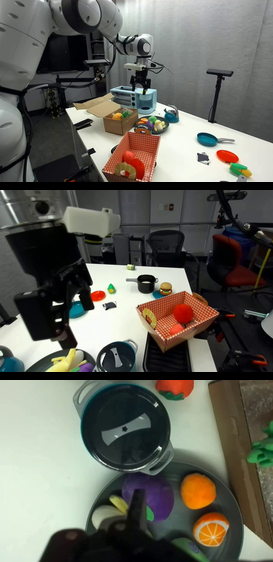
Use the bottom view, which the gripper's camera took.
Question: how far the tomato at (174, 380) from the cardboard box at (232, 435)
[mm]
Answer: 112

Question: how far the dark glassy lid at (126, 452) from the blue pot at (89, 392)
[mm]
Answer: 89

Question: How far into the scene is the cardboard box at (232, 435), counting from the camera? [mm]
Answer: 392

Question: is the dark glassy lid at (126, 452) over 51 mm wide
Answer: Yep

Question: What's the distance from my viewpoint to the tomato at (174, 380)? [mm]
Answer: 392

